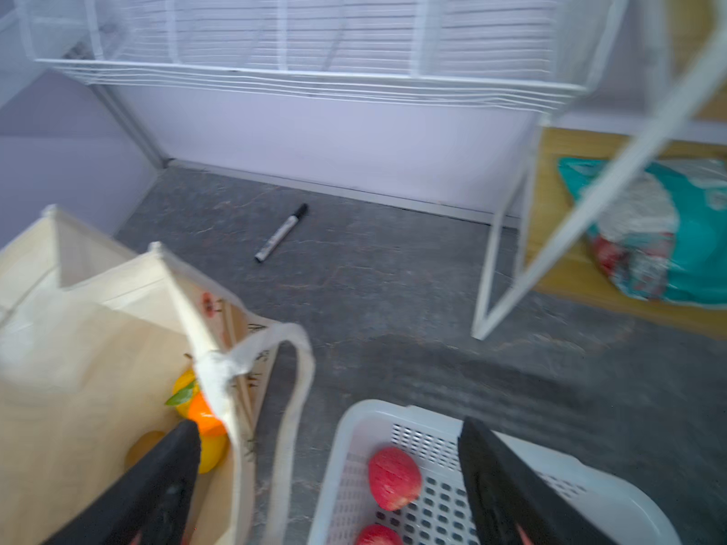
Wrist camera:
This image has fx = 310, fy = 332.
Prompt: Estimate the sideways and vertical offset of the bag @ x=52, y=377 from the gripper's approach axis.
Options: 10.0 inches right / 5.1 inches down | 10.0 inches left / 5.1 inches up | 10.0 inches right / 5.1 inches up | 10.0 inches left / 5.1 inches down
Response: 10.0 inches left / 5.1 inches down

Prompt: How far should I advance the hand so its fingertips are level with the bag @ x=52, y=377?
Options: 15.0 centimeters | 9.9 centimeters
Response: 15.0 centimeters

